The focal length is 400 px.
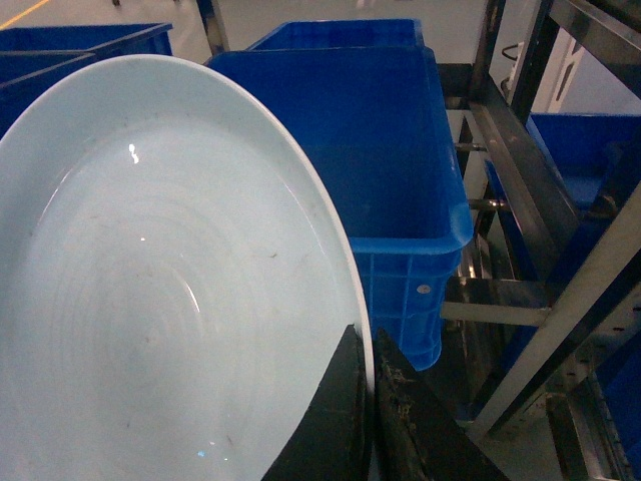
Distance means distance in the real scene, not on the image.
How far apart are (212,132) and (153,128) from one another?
2.4 centimetres

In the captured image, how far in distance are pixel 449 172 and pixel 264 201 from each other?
0.245 metres

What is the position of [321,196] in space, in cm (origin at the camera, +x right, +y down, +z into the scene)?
(-0.2, -1.2, 8.9)

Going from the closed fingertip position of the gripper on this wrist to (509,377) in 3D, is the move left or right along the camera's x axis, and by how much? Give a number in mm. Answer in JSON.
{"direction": "right", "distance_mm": 257}

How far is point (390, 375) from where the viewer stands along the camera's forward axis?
79mm

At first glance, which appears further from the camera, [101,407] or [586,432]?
[586,432]

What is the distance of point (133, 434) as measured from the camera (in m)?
0.134

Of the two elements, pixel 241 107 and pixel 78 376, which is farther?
pixel 78 376

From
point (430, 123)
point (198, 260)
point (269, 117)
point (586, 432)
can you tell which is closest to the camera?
point (269, 117)

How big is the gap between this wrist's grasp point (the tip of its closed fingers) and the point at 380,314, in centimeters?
22.0

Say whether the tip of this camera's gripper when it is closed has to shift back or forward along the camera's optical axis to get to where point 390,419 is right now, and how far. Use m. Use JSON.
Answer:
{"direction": "back", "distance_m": 0.027}

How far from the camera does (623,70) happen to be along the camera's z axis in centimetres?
56.1

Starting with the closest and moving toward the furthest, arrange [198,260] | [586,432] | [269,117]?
[269,117], [198,260], [586,432]

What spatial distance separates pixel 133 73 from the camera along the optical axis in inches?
4.60

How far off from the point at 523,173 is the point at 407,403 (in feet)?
2.261

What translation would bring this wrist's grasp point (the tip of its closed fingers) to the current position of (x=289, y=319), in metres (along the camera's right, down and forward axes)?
(-0.020, -0.004, 0.011)

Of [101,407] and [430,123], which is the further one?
[430,123]

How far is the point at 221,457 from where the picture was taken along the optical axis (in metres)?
0.119

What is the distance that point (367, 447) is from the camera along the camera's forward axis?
0.268 ft

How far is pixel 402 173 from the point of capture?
631mm

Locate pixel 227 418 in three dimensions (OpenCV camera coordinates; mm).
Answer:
(-30, 51, 120)

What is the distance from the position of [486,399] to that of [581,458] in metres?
0.181

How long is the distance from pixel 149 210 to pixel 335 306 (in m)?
0.075

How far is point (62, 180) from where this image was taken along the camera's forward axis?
142 millimetres

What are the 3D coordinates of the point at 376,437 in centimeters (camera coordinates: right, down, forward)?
(1.0, 4.0, 8.4)

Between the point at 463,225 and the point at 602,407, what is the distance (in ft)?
1.996

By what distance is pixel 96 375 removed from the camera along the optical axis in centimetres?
14.0
